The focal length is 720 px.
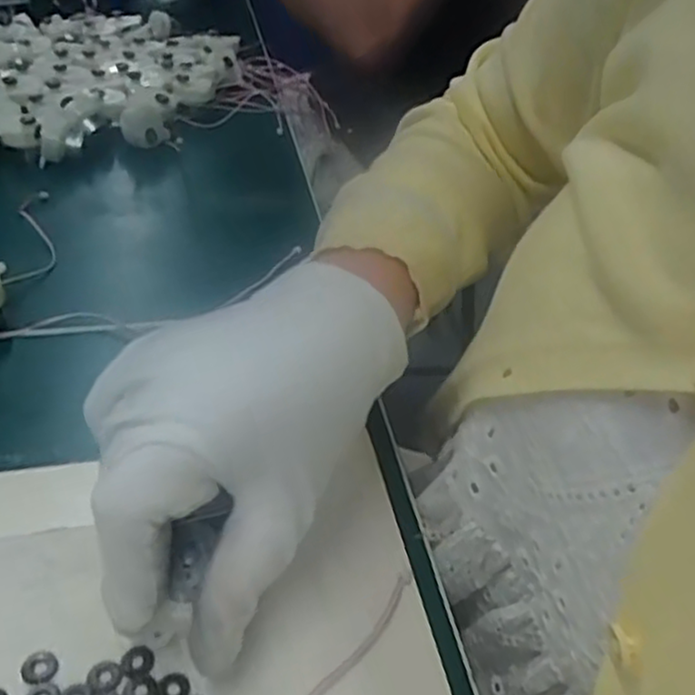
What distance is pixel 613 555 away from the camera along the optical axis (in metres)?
0.207

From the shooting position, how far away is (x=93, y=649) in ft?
0.807

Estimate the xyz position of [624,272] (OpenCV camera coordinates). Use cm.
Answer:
(8.5, -2.3, 21.6)

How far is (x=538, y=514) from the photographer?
0.809 feet

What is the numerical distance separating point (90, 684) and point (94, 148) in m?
0.391

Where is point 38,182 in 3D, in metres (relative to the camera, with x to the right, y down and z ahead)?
(-0.210, -0.113, 0.499)

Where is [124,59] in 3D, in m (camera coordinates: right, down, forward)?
(-0.189, -0.244, 0.614)

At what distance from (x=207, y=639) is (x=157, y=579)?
0.080 ft

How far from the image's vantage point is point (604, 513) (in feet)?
0.695

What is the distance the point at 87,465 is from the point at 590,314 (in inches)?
8.40

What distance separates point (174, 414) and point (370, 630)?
10.6 centimetres

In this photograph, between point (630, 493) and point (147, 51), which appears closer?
point (630, 493)

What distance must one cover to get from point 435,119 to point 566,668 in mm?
273

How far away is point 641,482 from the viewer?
0.201m

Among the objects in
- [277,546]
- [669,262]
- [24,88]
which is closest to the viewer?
[669,262]

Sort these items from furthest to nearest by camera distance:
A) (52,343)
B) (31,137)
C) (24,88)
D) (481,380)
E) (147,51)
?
(147,51) > (24,88) > (31,137) > (52,343) > (481,380)

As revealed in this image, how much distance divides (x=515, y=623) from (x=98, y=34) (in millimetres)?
645

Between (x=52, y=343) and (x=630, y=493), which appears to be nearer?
(x=630, y=493)

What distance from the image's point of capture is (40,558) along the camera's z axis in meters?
0.272

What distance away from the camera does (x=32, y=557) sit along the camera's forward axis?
0.272m

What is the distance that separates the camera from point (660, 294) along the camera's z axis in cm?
20.1

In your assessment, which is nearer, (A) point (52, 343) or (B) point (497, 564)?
(B) point (497, 564)

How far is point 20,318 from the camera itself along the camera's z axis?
39.0cm
